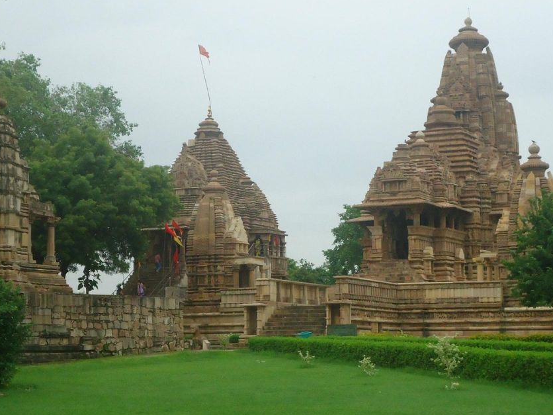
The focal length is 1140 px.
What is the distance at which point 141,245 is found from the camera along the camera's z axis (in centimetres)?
4369

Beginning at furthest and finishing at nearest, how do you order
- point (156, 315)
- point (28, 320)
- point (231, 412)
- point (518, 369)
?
point (156, 315) → point (28, 320) → point (518, 369) → point (231, 412)

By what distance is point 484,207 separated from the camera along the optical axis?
49.2m

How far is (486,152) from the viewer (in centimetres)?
5269

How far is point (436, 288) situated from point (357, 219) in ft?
40.9

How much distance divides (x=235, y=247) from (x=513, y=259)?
630 inches

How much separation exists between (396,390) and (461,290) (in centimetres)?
1890

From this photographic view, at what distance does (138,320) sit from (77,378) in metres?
9.16

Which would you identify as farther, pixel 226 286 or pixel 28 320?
pixel 226 286

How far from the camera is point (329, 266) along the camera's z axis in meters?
70.4

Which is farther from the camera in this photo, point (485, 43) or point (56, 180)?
point (485, 43)

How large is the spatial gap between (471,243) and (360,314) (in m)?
13.8

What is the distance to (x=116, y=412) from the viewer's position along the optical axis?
670 inches

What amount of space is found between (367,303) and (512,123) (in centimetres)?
2251

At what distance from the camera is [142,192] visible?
1689 inches

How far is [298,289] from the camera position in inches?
1532

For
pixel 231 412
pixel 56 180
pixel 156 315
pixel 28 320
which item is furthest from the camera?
pixel 56 180

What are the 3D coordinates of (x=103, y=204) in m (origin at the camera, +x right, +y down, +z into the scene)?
(-6.29, -0.10, 41.42)

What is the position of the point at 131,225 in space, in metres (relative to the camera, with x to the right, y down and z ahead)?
(-5.39, 0.66, 42.31)

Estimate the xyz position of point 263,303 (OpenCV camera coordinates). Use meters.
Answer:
(-0.41, 3.07, 36.51)

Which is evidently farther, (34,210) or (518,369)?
(34,210)

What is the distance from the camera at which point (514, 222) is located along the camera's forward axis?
42163mm

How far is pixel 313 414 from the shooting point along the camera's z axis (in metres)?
16.4
